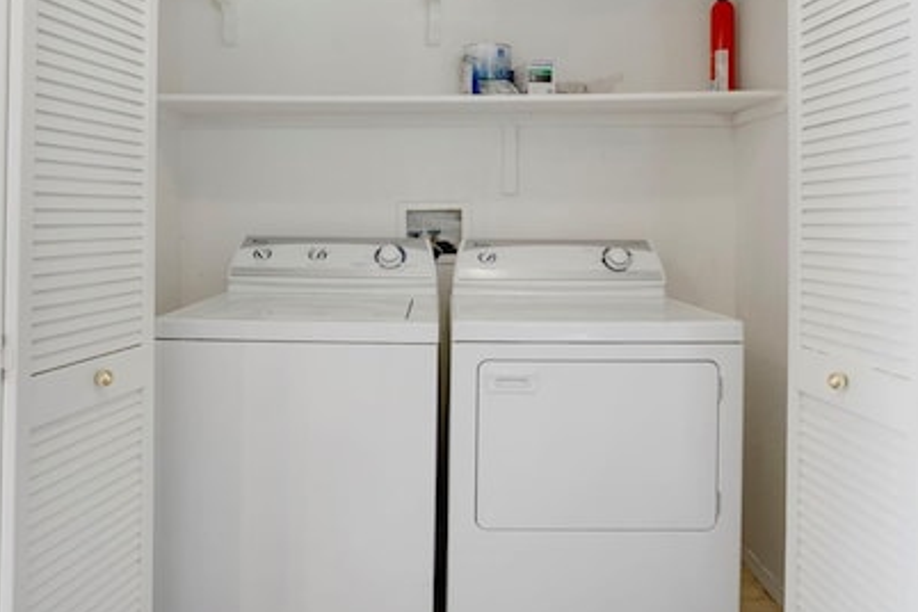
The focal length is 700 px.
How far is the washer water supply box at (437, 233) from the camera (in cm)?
243.4
